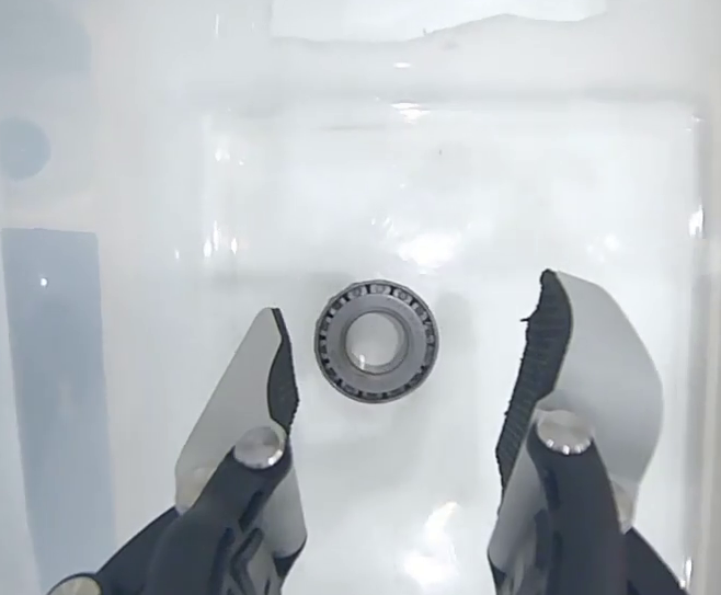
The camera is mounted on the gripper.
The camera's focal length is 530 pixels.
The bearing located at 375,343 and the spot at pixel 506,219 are 0.06 metres apart.
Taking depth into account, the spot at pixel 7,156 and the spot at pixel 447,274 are 0.12 metres apart.
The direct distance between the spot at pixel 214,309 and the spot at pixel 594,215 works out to 0.13 metres.
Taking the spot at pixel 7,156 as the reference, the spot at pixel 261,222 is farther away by 0.09 metres.
